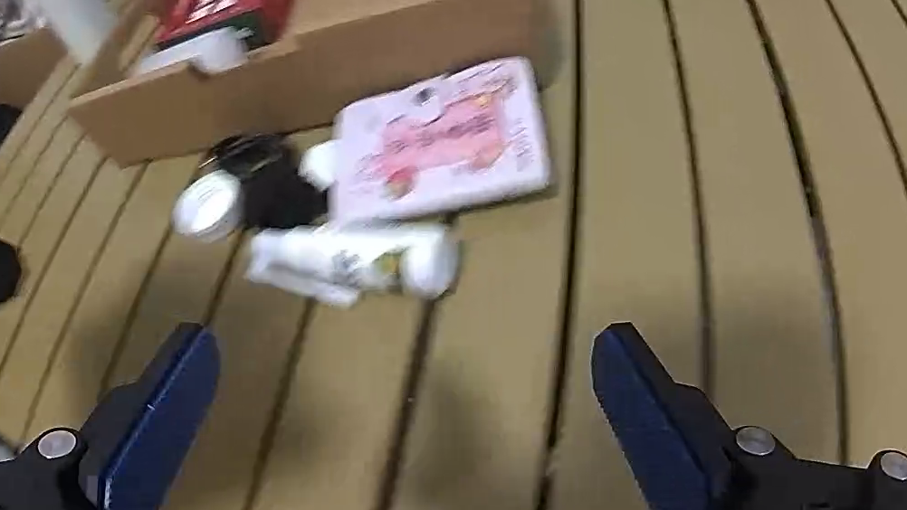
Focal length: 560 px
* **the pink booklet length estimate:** 11 cm
